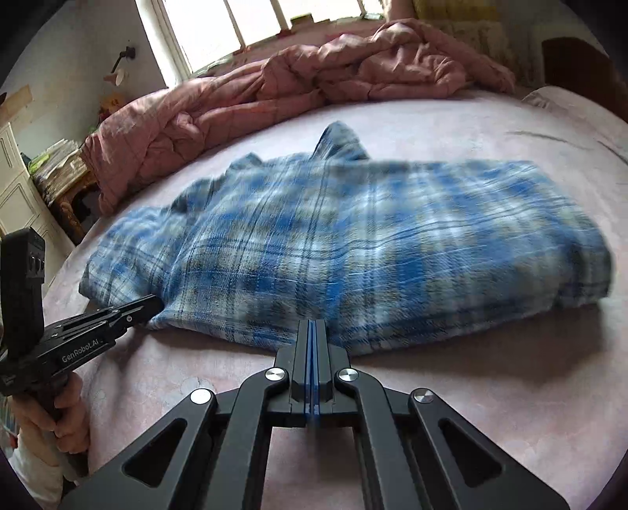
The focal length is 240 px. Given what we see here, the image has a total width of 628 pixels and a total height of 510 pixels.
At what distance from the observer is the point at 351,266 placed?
0.428 ft

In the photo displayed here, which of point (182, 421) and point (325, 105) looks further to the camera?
point (325, 105)

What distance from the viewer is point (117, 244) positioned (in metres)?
0.232

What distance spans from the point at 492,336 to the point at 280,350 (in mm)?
107

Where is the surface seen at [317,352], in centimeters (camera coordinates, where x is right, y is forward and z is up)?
(0.2, 9.2, -3.5)

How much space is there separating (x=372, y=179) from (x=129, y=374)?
25.7 cm

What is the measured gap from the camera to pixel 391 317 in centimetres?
10.8

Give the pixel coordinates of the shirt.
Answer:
[354,244]

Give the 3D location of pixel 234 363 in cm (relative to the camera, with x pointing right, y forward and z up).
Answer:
(-4.6, 12.8, -5.8)

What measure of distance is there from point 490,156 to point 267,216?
0.918 feet

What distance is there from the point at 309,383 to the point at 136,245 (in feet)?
0.802

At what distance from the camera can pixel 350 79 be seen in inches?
20.63

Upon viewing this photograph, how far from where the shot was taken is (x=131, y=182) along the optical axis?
0.511m

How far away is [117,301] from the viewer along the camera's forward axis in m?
0.174

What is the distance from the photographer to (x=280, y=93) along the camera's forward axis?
0.559 metres

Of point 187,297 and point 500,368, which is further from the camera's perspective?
point 187,297

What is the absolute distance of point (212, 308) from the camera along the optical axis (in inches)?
5.72

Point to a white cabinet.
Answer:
(15,187)

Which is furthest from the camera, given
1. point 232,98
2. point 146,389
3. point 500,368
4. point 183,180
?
point 232,98
